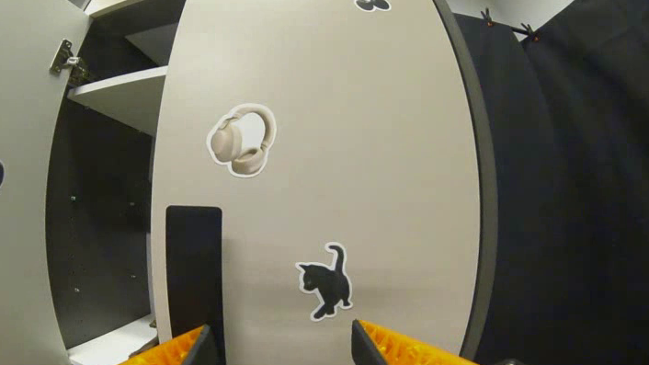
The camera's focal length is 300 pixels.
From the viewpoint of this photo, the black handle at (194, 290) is 0.16m away.
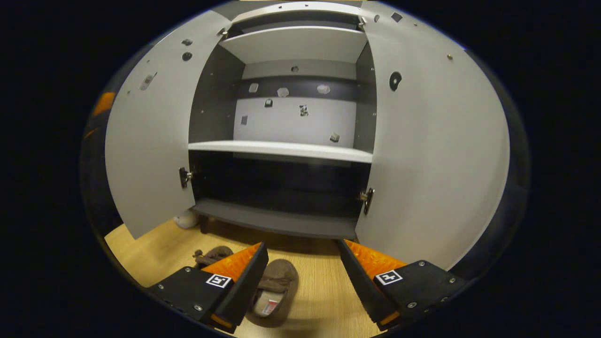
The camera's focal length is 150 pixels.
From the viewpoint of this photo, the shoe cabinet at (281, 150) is 0.28m away.
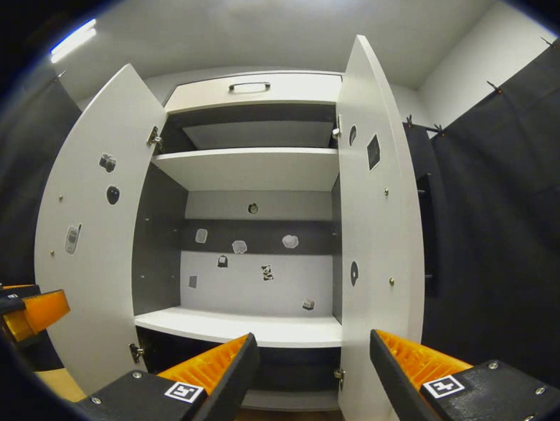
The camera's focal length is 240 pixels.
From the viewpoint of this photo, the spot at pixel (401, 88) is 1.73m away.
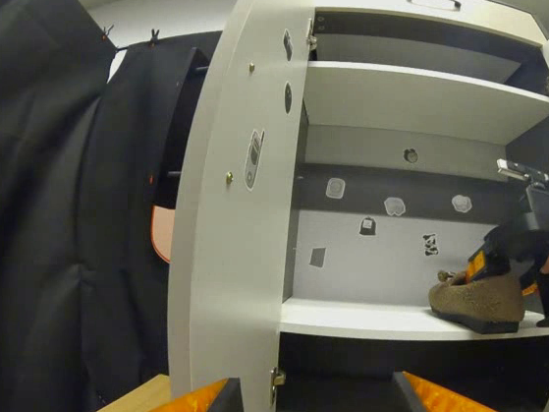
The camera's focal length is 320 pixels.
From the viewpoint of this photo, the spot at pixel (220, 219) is 0.20m away.
